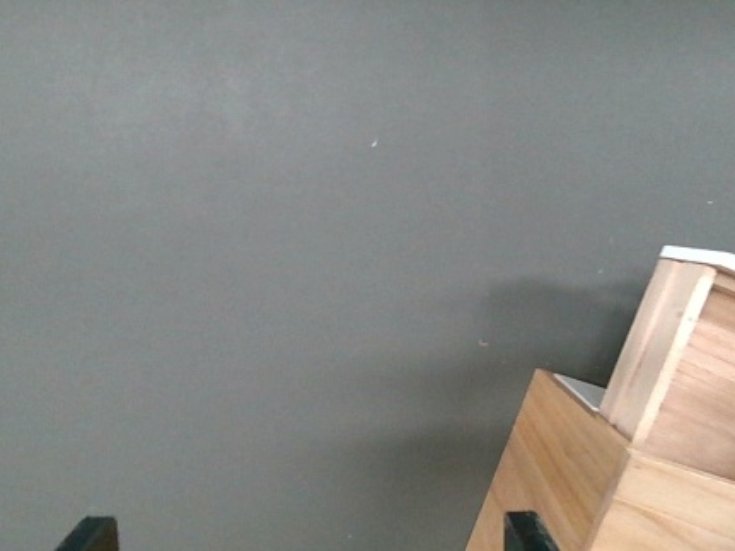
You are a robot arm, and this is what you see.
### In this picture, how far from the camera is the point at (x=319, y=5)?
572 mm

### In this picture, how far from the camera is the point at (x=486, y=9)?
576 mm

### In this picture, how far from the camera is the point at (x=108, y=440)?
615 mm

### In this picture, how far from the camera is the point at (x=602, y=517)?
412 mm

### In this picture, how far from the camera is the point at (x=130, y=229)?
591 mm

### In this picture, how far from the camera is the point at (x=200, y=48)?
573 mm

